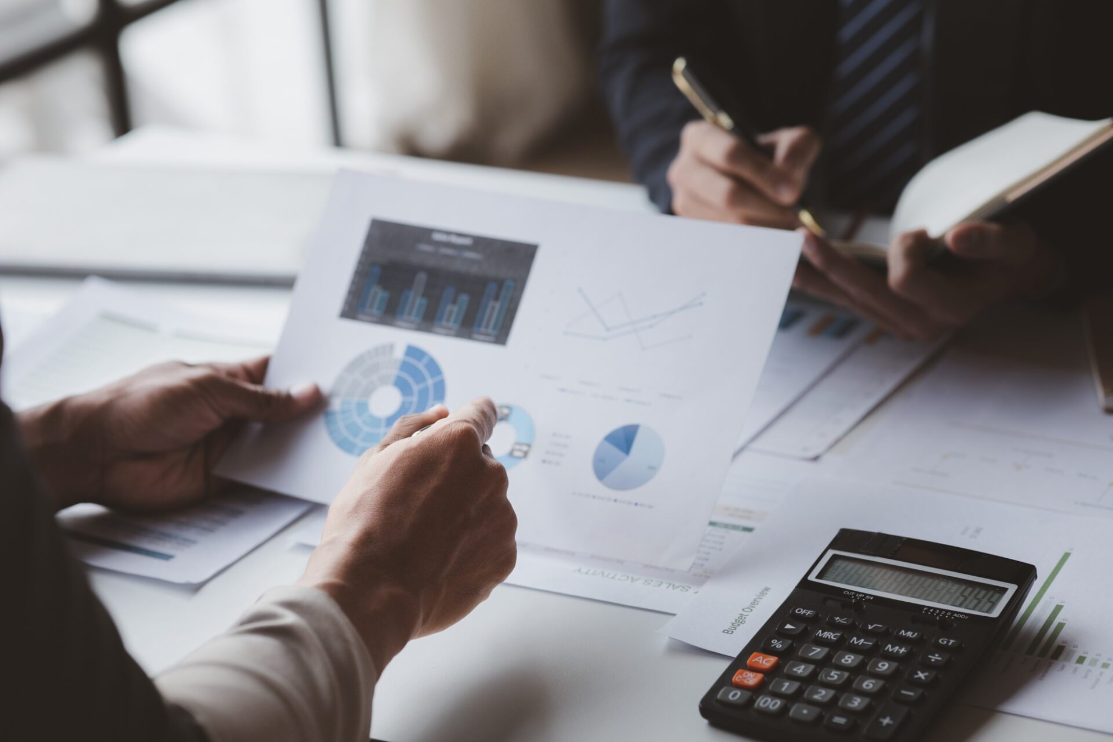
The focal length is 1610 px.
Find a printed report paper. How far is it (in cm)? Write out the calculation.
Position in the image: (534, 342)
Endpoints: (285, 328), (757, 377)
Apparent size = sqrt((757 - 285)^2 + (377 - 328)^2) = 475 px
Physical size: about 25.8 cm
Depth = focal length * physical size / apparent size = 1610 * 25.8 / 475 = 87.4 cm
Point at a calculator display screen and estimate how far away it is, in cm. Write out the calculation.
Position in the image: (914, 582)
Endpoints: (818, 566), (1005, 600)
Apparent size = sqrt((1005 - 818)^2 + (600 - 566)^2) = 190 px
Physical size: about 8.9 cm
Depth = focal length * physical size / apparent size = 1610 * 8.9 / 190 = 75.4 cm
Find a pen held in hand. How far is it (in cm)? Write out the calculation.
Position in the image: (728, 126)
Endpoints: (675, 61), (826, 235)
Apparent size = sqrt((826 - 675)^2 + (235 - 61)^2) = 230 px
Physical size: about 15.2 cm
Depth = focal length * physical size / apparent size = 1610 * 15.2 / 230 = 106.4 cm
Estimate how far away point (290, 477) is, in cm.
87.7
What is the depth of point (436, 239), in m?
0.92
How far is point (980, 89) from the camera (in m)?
1.17
